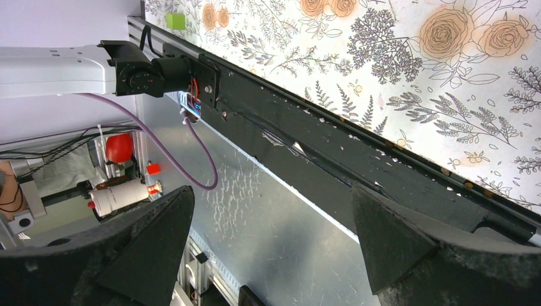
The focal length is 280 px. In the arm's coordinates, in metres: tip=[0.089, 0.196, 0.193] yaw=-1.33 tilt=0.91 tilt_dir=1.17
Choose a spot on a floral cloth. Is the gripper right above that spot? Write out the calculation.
Floral cloth: pixel (420, 67)
Where the gripper would land: (411, 123)
Offset right in the image ~ 0.000 m
Offset up in the image ~ 0.053 m
Image right, in the arm's axes = (cos(yaw), sin(yaw)) = (cos(-1.33), sin(-1.33)) = (0.238, -0.971)
Image up, in the arm's axes = (-sin(yaw), cos(yaw)) = (0.971, 0.238)
Move = offset right * image right + offset up * image up = 0.000 * (0.238, -0.971) + 0.053 * (0.971, 0.238) = (0.051, 0.013) m
Goal = tip + move = (0.089, 0.196) + (0.051, 0.013) = (0.140, 0.209) m
Length of the move = sqrt(0.051**2 + 0.013**2) = 0.053 m
Lined up (within 0.02 m)? 0.053 >= 0.02, so no
